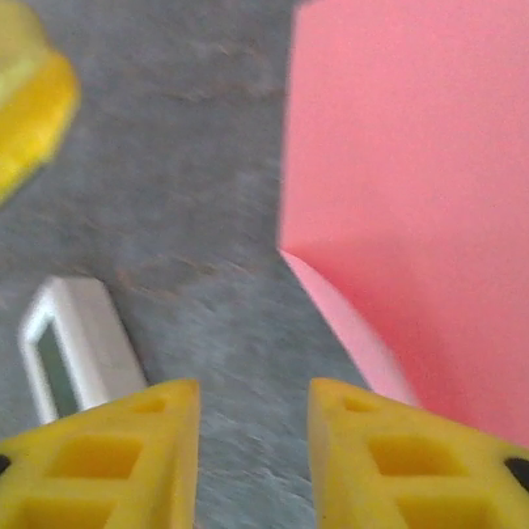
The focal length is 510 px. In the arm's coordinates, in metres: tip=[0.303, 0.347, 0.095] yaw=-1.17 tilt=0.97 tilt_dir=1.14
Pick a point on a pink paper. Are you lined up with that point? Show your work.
Pink paper: at (430, 220)
Where the gripper would land if lowered straight down: (442, 369)
Offset right in the picture ≈ 0.000 m
Offset up in the picture ≈ 0.043 m
Picture right, in the arm's axes = (cos(yaw), sin(yaw)) = (cos(-1.17), sin(-1.17)) = (0.390, -0.921)
Picture up, in the arm's axes = (-sin(yaw), cos(yaw)) = (0.921, 0.390)
Move = offset right · picture right + offset up · picture up = 0.000 · (0.390, -0.921) + 0.043 · (0.921, 0.390) = (0.040, 0.017) m
Target = tip + move = (0.303, 0.347) + (0.040, 0.017) = (0.343, 0.364) m
Distance to move = √(0.040² + 0.017²) = 0.043 m
Lined up (within 0.02 m)? 0.043 ≥ 0.02, so no
